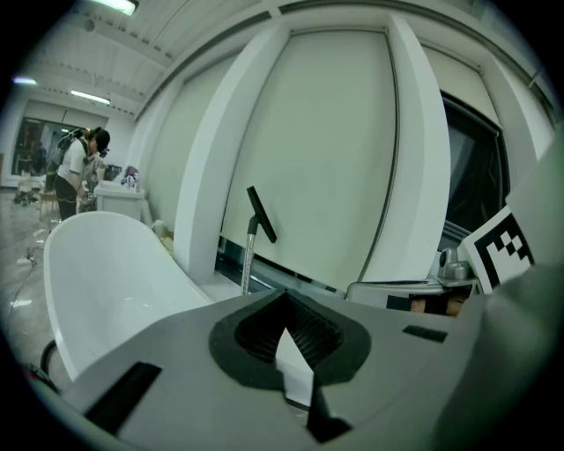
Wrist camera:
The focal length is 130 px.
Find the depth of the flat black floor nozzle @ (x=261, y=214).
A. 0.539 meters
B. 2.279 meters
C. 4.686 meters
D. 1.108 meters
A.
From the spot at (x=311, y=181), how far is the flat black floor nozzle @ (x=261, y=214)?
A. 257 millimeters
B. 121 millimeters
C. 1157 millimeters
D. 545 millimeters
A.
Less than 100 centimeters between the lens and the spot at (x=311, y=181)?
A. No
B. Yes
B.
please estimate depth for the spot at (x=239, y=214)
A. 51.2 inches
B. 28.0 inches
B.
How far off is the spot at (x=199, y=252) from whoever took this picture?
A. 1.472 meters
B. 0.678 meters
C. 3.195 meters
B.
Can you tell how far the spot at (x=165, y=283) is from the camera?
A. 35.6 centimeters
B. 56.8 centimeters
B.
